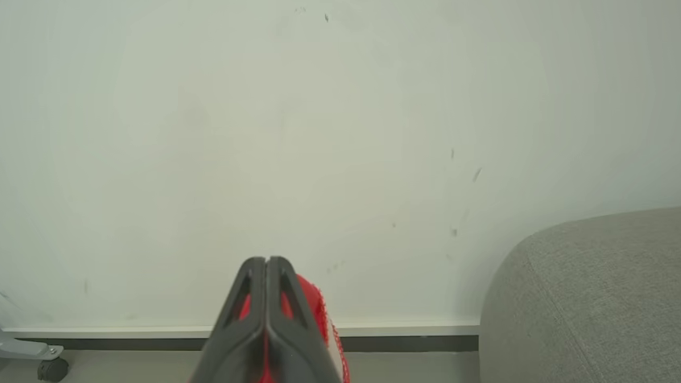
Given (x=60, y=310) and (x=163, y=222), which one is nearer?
(x=163, y=222)

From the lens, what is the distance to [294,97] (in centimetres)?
58.4

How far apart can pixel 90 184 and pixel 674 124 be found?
88.7cm

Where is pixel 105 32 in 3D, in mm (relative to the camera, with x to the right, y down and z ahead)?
(-348, -239, 570)

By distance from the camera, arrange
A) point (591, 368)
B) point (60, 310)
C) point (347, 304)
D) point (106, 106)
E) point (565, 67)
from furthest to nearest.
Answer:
point (60, 310)
point (347, 304)
point (106, 106)
point (565, 67)
point (591, 368)

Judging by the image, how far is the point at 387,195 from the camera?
62.5 centimetres

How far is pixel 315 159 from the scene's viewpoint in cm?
61.5

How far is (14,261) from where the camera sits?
75.6cm

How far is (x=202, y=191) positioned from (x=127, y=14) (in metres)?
0.278

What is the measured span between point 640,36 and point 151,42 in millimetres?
624

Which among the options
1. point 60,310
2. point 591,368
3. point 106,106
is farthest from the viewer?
point 60,310

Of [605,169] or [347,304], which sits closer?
[605,169]

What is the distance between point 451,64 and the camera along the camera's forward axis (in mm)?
553

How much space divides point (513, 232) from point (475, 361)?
0.811ft

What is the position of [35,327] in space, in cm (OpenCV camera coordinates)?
(-76.9, 33.3, 82.9)

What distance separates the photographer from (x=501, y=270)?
19.26 inches

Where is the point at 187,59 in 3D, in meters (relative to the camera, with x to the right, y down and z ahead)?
(-0.223, -0.192, 0.577)

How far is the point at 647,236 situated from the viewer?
1.331 feet

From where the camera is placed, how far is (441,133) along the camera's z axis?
58.5cm

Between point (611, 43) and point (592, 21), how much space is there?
0.035 m

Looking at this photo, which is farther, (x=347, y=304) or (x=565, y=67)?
(x=347, y=304)

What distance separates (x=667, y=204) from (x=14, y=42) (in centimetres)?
100.4

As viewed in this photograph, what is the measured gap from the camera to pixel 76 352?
83.2 centimetres
